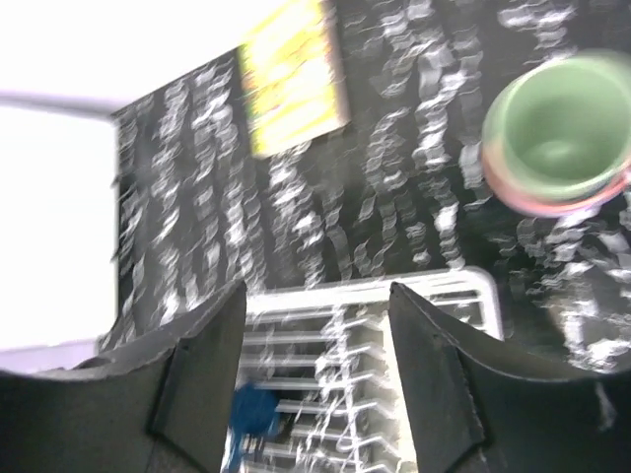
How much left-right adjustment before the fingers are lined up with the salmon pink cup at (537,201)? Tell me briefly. 5.8 inches to the right or so.
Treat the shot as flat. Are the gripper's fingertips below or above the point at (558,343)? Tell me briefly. The gripper's fingertips appear above the point at (558,343) in the shot.
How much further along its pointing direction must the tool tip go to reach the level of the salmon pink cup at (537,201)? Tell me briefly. 4.0 inches in the pointing direction.
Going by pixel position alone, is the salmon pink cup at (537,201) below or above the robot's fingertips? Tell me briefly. The salmon pink cup at (537,201) appears above the robot's fingertips in the photo.
